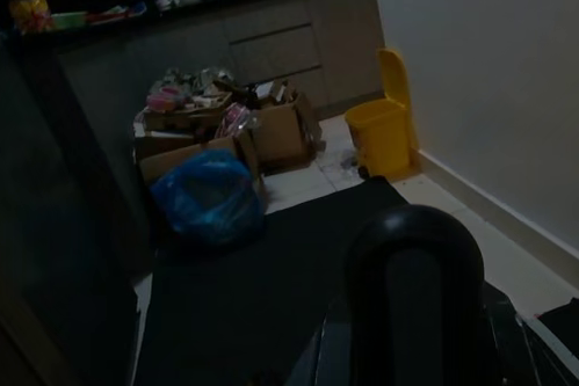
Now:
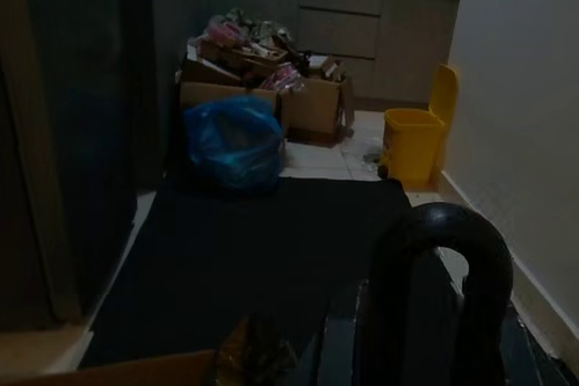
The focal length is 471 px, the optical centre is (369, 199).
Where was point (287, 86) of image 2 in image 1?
[240, 126]
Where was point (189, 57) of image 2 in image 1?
[137, 134]
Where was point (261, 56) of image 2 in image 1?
[205, 107]
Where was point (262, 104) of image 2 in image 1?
[222, 153]
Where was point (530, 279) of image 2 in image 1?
[538, 231]
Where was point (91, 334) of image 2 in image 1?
out of view
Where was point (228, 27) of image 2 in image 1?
[165, 91]
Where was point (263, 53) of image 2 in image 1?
[207, 104]
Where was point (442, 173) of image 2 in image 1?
[420, 152]
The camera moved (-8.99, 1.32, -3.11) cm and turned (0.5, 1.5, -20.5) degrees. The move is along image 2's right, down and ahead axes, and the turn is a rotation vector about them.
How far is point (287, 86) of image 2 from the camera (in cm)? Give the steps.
Same point in image 1: (240, 126)
Lens distortion: small
Corrected for the turn = (240, 126) rotated by (-0.5, -1.5, 20.5) degrees = (260, 87)
Shift in x = 260 - 287 = -27 px
Pixels from centre = 260 - 369 = -109 px
Depth = (focal length · move right - pixels from centre · move ahead) / shift = (471 · (-8.99) - (-109) · (-3.11)) / (-27) = (-4234.29 - 338.99) / (-27) = -4573.28 / (-27) = 169.4 cm
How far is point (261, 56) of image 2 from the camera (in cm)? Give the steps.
Same point in image 1: (205, 107)
Lens distortion: small
Corrected for the turn = (205, 107) rotated by (-0.5, -1.5, 20.5) degrees = (234, 56)
Shift in x = 234 - 261 = -27 px
Pixels from centre = 234 - 369 = -135 px
Depth = (focal length · move right - pixels from centre · move ahead) / shift = (471 · (-8.99) - (-135) · (-3.11)) / (-27) = (-4234.29 - 419.85) / (-27) = -4654.14 / (-27) = 172.4 cm
